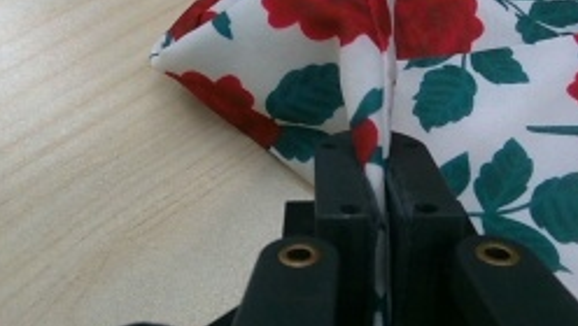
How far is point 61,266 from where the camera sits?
11.1 centimetres

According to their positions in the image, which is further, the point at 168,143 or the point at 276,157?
the point at 168,143

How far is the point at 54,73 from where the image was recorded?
13.9 centimetres

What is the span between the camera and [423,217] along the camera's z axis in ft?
0.24

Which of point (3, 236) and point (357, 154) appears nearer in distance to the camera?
point (357, 154)

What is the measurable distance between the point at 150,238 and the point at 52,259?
0.067 feet

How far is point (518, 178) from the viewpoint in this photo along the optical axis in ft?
0.32

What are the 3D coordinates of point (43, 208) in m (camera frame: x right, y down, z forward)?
(-0.055, 0.010, 0.118)

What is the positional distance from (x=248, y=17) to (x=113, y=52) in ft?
0.19

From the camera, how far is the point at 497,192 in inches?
3.80

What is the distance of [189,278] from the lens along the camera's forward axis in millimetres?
108

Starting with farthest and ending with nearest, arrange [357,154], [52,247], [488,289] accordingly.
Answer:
[52,247] → [357,154] → [488,289]

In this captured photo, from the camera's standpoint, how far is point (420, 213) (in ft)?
0.24

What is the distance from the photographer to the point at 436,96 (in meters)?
0.11

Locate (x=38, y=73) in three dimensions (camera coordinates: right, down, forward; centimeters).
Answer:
(-6.7, -2.4, 13.9)

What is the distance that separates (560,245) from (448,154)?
0.03 m

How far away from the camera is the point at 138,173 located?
0.12 m

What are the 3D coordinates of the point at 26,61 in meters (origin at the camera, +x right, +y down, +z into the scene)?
(-0.071, -0.028, 0.141)

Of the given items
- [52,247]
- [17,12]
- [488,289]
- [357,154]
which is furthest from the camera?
[17,12]

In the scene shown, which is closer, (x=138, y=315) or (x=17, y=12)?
(x=138, y=315)

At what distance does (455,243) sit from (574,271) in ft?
0.11
